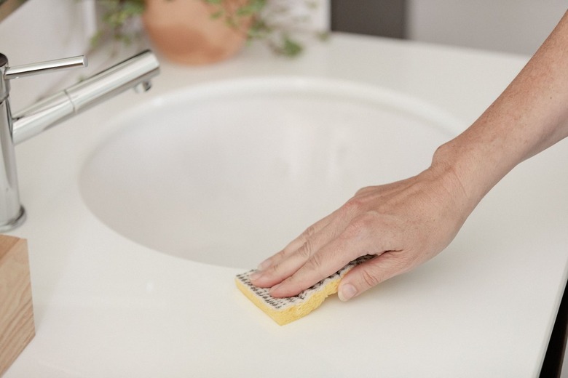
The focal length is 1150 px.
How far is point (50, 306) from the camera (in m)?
0.87
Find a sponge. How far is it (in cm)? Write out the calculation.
Location: (298, 301)
Endpoints: (253, 302), (374, 256)
Apparent size = √((374 − 253)² + (302 − 256)²) = 129 px
Actual size ≈ 9.7 cm
Distance = focal length × actual size ÷ apparent size = 1150 × 9.7 ÷ 129 = 86.5 cm
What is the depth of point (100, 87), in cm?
94.6
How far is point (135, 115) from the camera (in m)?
1.14
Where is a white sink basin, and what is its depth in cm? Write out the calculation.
Location: (252, 161)
Endpoints: (83, 196), (453, 121)
Apparent size = √((453 − 83)² + (196 − 121)²) = 378 px
Actual size ≈ 37.5 cm
Distance = focal length × actual size ÷ apparent size = 1150 × 37.5 ÷ 378 = 114.1 cm
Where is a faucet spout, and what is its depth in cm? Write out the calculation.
Location: (85, 95)
Endpoints: (12, 131), (156, 60)
Apparent size = √((156 − 12)² + (131 − 60)²) = 161 px
Actual size ≈ 13.2 cm
Distance = focal length × actual size ÷ apparent size = 1150 × 13.2 ÷ 161 = 94.3 cm
